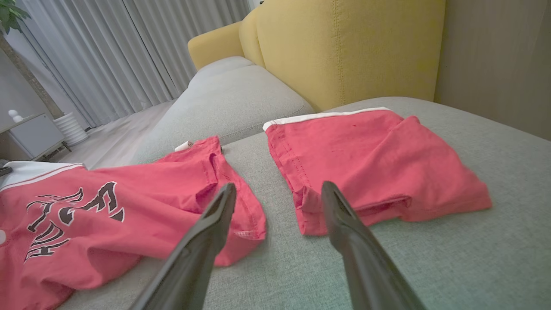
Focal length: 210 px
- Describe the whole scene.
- Red fabric, including a piece with a black and white design, lies on a grey sofa with a yellow backrest. Two dark gripper fingers reach in from the bottom of the view. Grey curtains, a plant and a light wooden-looking floor are in the background.
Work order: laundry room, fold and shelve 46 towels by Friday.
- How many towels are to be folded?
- 46 towels
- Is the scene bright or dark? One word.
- Bright
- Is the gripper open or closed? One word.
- Open
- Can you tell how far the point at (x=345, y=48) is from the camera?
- 48.2 cm
